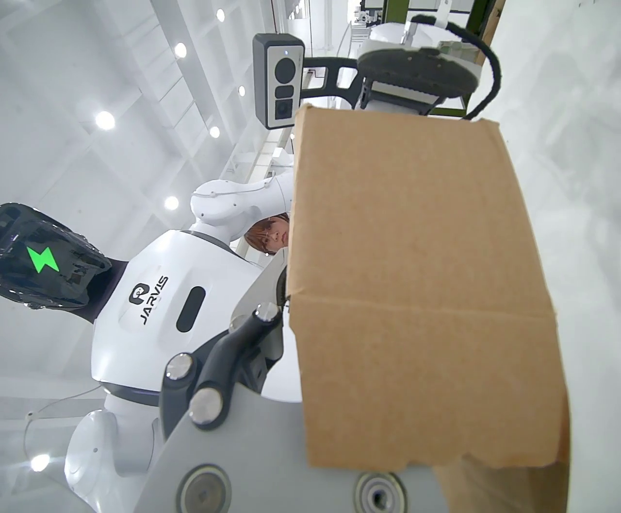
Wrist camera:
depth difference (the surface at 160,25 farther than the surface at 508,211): 3.46 meters
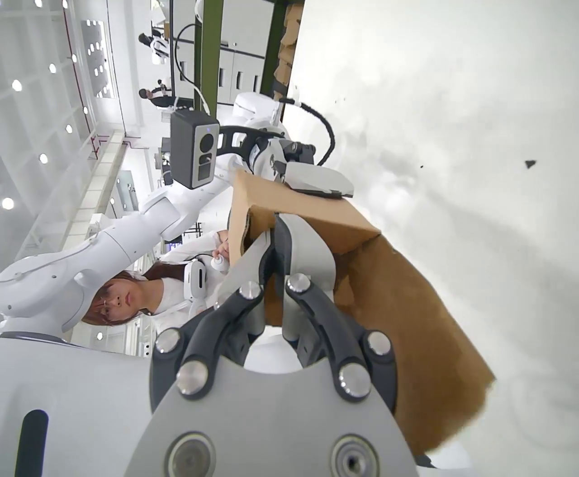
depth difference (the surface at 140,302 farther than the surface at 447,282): 0.47 meters
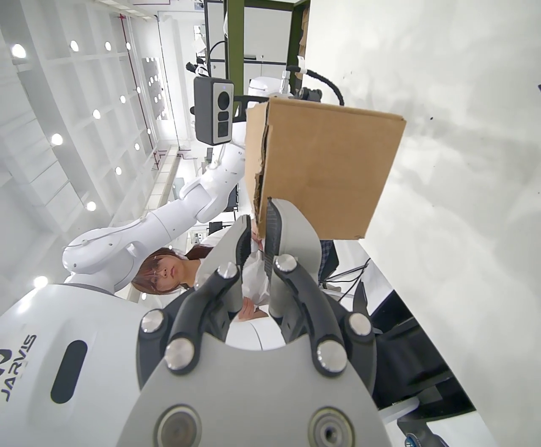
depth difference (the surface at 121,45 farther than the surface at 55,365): 4.99 meters
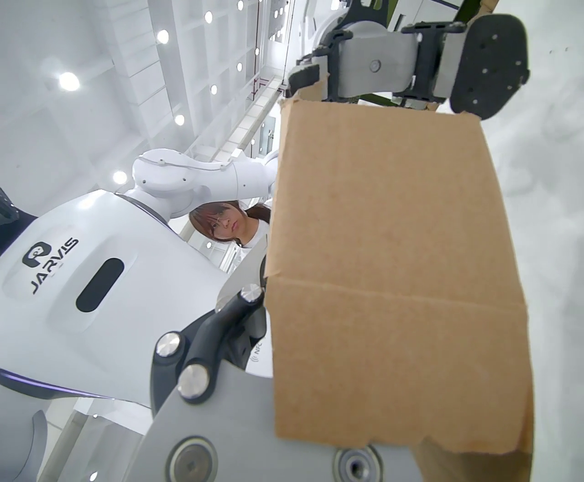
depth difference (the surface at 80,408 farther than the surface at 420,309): 3.14 meters
